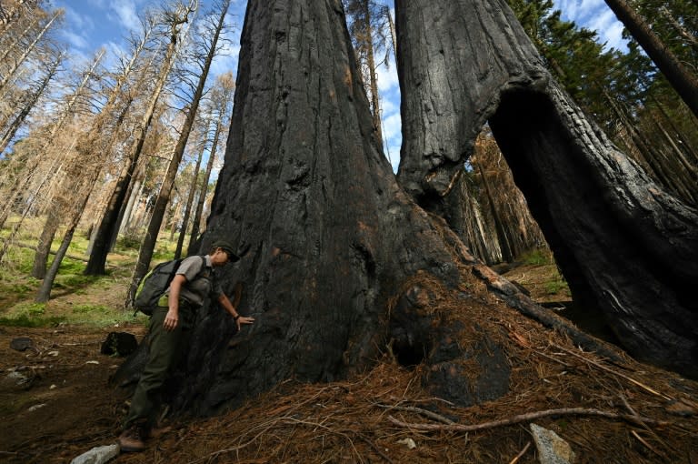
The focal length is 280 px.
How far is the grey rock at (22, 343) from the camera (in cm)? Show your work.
Opposite edges: (9, 344), (33, 344)
True span ~ 39.4 cm
Apparent span = 33 - 9 = 24 px
Depth = focal length * true span / apparent span = 280 * 39.4 / 24 = 459.7 cm
